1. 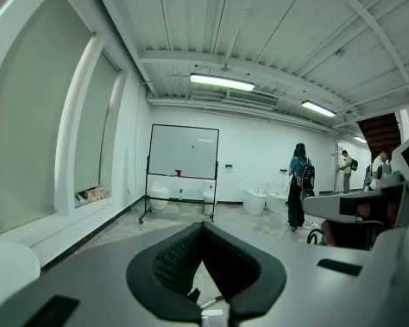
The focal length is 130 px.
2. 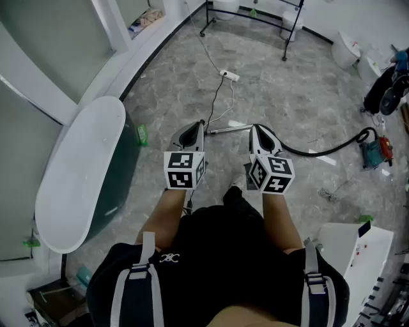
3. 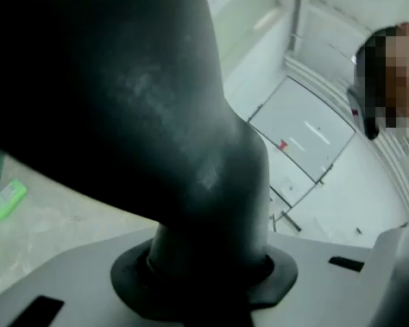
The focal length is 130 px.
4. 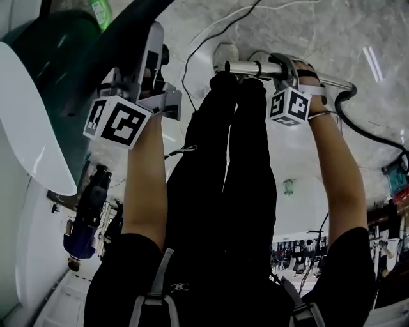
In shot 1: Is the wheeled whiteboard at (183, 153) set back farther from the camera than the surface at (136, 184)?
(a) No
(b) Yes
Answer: a
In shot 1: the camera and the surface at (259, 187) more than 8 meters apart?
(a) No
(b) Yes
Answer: a
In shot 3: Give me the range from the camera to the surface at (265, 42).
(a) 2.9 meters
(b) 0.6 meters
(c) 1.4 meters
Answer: c
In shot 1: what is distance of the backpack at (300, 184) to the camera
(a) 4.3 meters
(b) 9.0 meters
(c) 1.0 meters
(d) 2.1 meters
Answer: d
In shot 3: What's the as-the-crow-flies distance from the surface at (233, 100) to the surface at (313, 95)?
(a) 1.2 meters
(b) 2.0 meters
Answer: a
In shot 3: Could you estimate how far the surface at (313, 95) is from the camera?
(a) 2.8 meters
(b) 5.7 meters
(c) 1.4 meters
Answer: c
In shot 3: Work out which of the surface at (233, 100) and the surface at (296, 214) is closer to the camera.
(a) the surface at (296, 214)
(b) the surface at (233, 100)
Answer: b
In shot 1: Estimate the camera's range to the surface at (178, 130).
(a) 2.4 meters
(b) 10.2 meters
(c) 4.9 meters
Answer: a
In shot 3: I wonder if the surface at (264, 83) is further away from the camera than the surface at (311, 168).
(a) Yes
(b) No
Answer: a
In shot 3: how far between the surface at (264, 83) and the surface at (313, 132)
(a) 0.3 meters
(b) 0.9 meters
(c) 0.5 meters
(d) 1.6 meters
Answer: d
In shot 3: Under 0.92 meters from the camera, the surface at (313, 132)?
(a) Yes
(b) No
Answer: b
